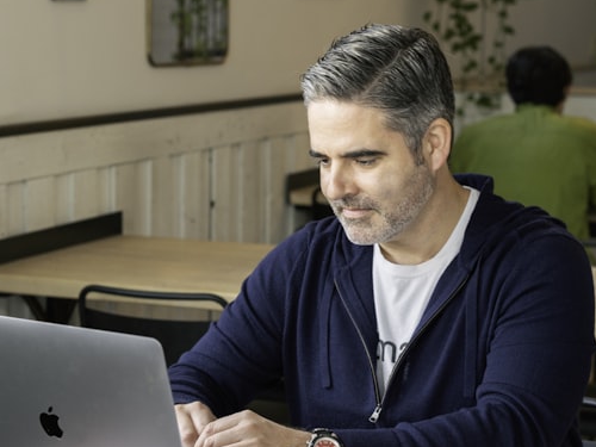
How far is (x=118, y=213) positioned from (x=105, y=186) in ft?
0.36

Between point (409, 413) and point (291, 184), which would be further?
point (291, 184)

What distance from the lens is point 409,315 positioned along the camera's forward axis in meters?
2.13

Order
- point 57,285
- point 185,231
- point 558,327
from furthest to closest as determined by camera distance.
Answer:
point 185,231
point 57,285
point 558,327

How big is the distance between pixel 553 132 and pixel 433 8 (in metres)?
1.92

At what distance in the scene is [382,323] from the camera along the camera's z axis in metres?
2.13

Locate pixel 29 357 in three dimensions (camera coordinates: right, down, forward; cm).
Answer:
(-31, 15, 166)

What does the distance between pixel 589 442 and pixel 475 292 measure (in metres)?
0.45

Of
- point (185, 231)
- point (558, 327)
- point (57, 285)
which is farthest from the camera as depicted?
point (185, 231)

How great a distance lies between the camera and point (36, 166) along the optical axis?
3.90 metres

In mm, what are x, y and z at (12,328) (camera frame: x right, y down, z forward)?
(-326, 120, 1658)

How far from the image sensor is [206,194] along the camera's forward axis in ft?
16.1

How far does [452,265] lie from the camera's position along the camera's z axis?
6.88ft

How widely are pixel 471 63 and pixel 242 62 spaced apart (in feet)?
5.85

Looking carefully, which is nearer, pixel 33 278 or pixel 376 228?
pixel 376 228

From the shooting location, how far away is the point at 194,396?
85.3 inches

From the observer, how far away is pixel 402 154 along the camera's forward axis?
2038 mm

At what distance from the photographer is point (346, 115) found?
79.4 inches

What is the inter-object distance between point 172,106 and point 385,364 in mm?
2727

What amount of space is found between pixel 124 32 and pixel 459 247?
2.49m

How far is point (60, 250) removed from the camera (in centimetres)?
402

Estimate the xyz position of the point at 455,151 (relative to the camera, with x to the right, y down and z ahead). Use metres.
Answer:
(0.55, -0.25, 5.17)

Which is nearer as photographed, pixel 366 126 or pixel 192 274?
pixel 366 126
